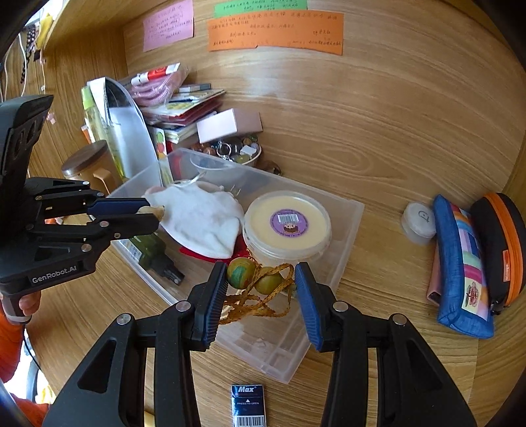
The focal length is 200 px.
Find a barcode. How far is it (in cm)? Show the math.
Location: (291, 217)
Opposite edges: (277, 219), (298, 218)
Apparent span = √((298 - 277)² + (219 - 218)²) = 21 px
Actual span ≈ 1.6 cm
Distance = focal length × actual span / apparent span = 200 × 1.6 / 21 = 15.2 cm
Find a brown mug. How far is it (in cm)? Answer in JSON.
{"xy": [92, 163], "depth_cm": 20.1}
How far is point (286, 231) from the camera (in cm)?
14.6
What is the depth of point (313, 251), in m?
0.135
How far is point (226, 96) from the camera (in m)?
0.293
